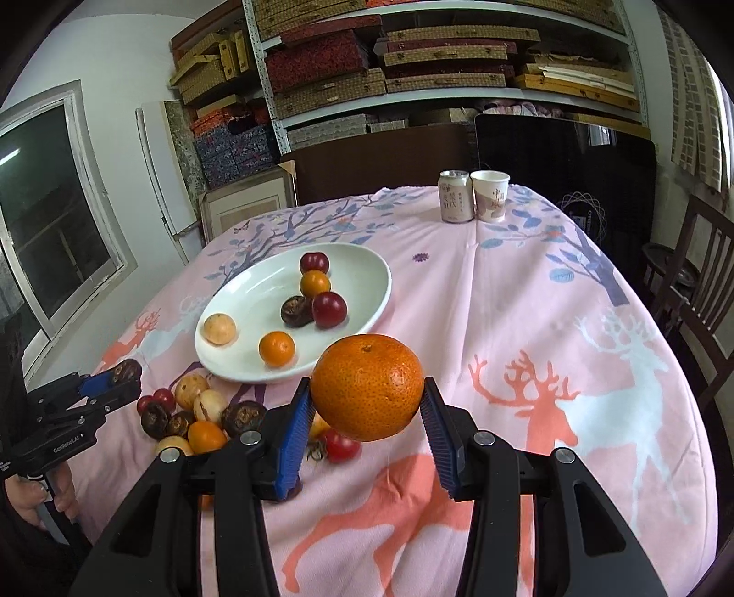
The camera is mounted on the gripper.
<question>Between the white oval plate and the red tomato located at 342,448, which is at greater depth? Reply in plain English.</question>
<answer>Depth comparison of the white oval plate and the red tomato located at 342,448: the farther is the white oval plate.</answer>
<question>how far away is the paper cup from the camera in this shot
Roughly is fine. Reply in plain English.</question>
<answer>Seen from the camera, the paper cup lies at a depth of 41 centimetres.</answer>
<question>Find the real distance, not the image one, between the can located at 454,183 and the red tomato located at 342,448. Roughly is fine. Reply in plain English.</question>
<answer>The distance separating the can located at 454,183 and the red tomato located at 342,448 is roughly 45 centimetres.</answer>
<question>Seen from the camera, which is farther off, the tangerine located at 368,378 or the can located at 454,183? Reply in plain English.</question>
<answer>Comparing how far the tangerine located at 368,378 and the can located at 454,183 are from the camera, the farther is the can.</answer>
